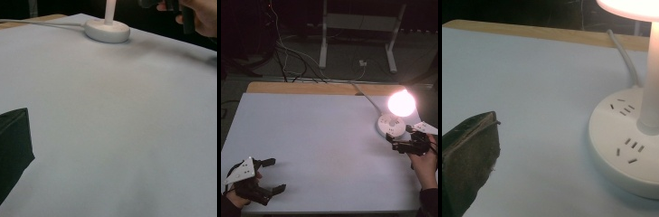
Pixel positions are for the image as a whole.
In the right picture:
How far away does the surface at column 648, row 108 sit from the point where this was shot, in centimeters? From where the picture was taken, the surface at column 648, row 108 is about 15.3 cm away.
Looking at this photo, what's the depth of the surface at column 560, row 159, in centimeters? The range from the camera to the surface at column 560, row 159 is 20.3 cm.
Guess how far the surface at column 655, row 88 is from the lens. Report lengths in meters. From where the picture was taken, the surface at column 655, row 88 is about 0.138 m away.
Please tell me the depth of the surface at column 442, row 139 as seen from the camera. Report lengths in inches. The range from the camera to the surface at column 442, row 139 is 2.7 in.
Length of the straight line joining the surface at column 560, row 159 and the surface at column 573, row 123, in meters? distance from the surface at column 560, row 159 to the surface at column 573, row 123 is roughly 0.050 m
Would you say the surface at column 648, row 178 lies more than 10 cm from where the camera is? Yes.
